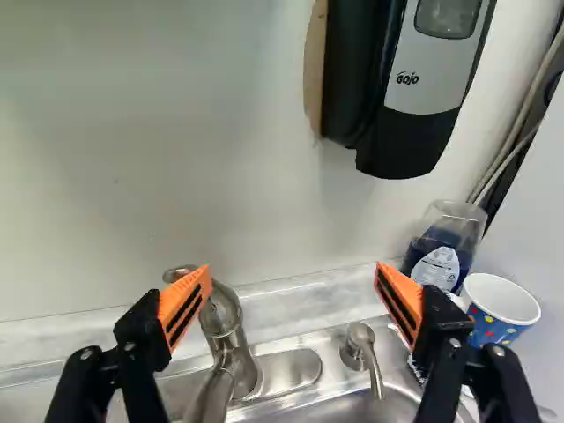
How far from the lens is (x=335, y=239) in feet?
1.194

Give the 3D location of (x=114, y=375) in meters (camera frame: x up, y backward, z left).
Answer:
(-0.077, -0.101, 0.087)

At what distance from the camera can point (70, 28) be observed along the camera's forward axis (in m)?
0.170

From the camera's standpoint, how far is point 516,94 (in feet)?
0.950

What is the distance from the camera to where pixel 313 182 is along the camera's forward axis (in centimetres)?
30.0

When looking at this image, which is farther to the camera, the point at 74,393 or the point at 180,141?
the point at 180,141

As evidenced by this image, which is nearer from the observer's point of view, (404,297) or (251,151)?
(404,297)

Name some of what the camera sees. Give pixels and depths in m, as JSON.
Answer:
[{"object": "faucet", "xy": [223, 322], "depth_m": 0.231}]

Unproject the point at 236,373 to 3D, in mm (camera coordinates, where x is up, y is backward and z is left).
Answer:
(-173, -236, 61)

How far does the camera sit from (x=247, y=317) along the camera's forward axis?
1.234 feet

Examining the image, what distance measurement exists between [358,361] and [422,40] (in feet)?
1.344

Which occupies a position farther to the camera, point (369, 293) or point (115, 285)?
point (369, 293)

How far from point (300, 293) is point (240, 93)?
1.041 ft

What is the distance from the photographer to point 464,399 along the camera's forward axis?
0.300 metres

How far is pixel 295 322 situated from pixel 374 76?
15.71 inches

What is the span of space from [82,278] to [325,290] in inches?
14.92

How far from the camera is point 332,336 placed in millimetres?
390

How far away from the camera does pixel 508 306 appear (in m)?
0.282
